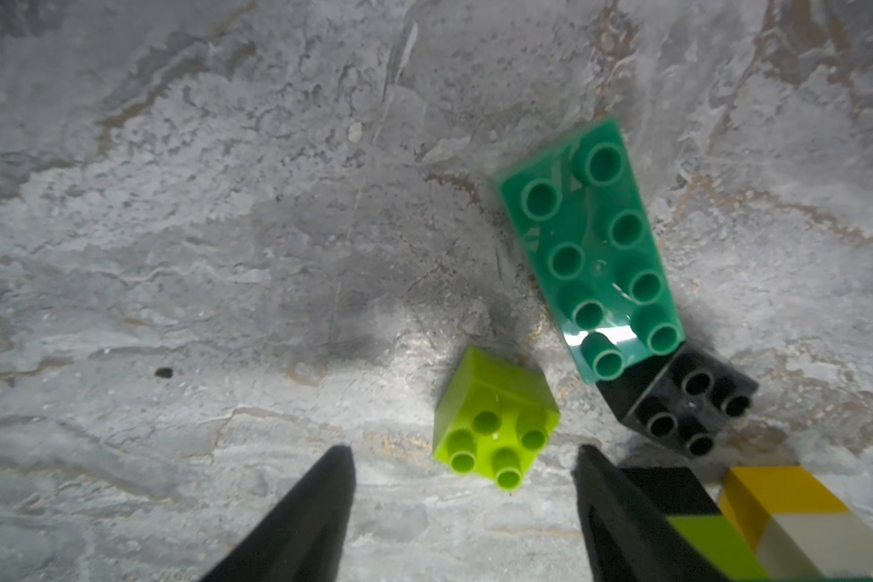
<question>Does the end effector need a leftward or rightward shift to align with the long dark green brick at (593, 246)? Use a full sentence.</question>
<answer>In this image, the long dark green brick at (593, 246) sits on the gripper's right.</answer>
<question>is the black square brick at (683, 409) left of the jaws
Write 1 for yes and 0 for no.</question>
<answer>0</answer>
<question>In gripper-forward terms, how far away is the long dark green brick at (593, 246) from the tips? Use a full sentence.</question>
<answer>Measured along the approach axis, the fingertips are short of the long dark green brick at (593, 246) by 1.8 centimetres.</answer>
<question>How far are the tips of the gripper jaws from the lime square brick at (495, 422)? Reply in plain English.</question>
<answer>Straight-line range from the fingertips to the lime square brick at (495, 422): 1.4 centimetres.</answer>
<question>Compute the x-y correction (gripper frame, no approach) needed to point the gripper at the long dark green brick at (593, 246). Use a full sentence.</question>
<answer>The alignment correction needed for the long dark green brick at (593, 246) in the gripper frame is 3.4 centimetres to the right and 5.6 centimetres up.</answer>
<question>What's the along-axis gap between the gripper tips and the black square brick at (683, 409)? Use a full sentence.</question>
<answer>The approach-axis offset between the TCP and the black square brick at (683, 409) is 1.3 centimetres.</answer>
